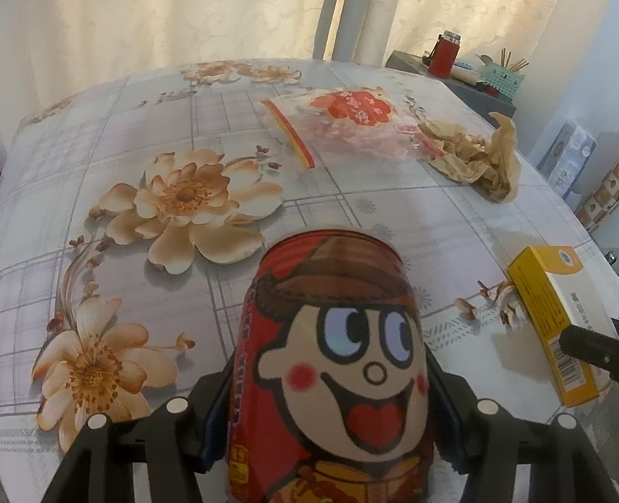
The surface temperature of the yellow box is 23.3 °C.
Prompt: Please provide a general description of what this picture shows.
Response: The picture shows a red can with a smiling cartoon face near a black gripper, above a table with a floral covering that also holds a plastic package, crumpled brown material and a yellow box, with pale curtains in the background.

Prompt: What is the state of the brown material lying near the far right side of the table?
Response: The brown material is crumpled.

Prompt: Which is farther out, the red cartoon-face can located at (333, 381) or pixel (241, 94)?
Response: Pixel (241, 94).

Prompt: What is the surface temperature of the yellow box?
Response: The surface temperature of the yellow box is 23.3 °C.

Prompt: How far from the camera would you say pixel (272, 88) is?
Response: About 307 millimetres.

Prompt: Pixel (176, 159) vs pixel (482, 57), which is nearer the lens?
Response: Pixel (176, 159).

